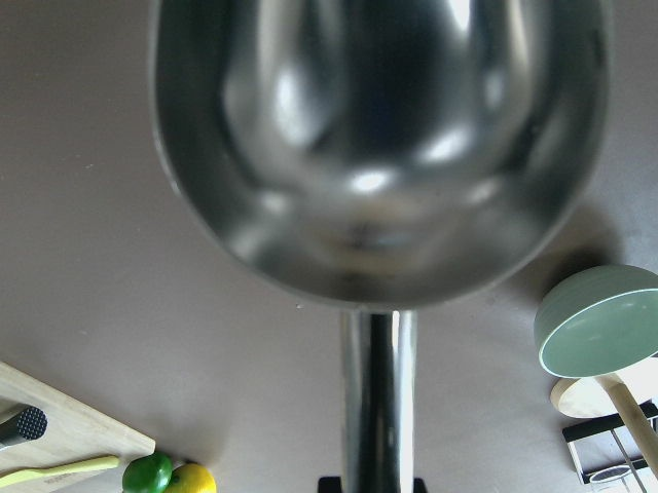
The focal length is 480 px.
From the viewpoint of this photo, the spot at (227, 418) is 562 mm away.
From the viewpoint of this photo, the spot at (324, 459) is 664 mm away.
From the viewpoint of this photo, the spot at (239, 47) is 129 mm away.
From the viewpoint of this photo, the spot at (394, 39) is 124 mm away.
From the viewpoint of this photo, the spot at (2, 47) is 262 mm away.
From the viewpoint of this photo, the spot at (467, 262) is 127 mm away.
